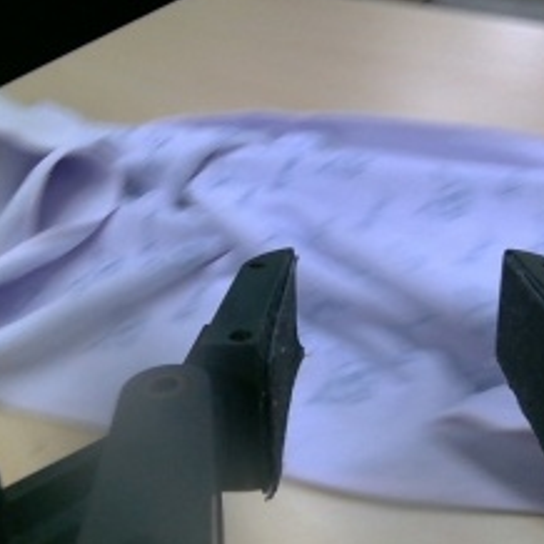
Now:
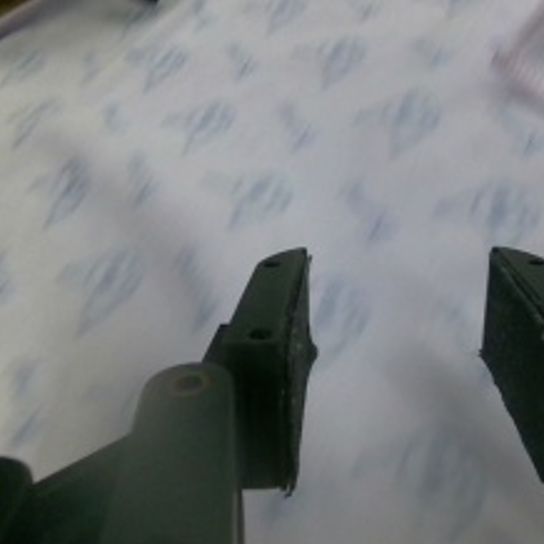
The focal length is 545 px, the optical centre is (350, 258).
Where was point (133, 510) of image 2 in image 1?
on the gripper
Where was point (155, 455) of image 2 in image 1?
on the gripper
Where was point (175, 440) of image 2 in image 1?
on the gripper
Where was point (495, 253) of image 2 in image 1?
on the gripper
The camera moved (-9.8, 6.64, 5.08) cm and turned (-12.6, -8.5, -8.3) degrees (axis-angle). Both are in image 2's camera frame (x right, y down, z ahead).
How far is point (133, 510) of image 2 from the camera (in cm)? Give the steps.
In image 1: it moves with the camera, so can't triangulate
Estimated depth ≈ 4.8 cm
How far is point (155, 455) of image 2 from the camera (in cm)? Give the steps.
In image 1: it moves with the camera, so can't triangulate
Estimated depth ≈ 5.6 cm
